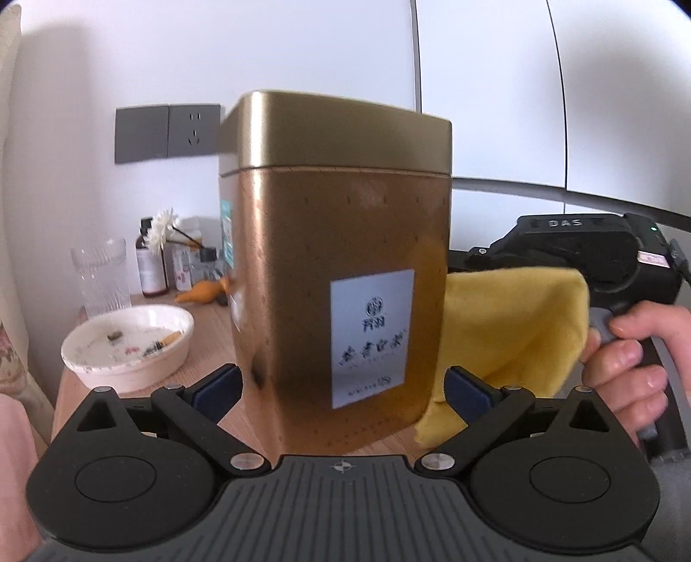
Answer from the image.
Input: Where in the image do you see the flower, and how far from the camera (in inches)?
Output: (160, 239), 17.1 inches
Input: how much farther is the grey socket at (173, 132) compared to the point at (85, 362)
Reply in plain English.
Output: In this image, the grey socket at (173, 132) is behind the point at (85, 362) by roughly 8.9 inches.
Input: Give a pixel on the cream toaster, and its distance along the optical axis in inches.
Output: I can't answer that: there isn't a cream toaster in the photo.
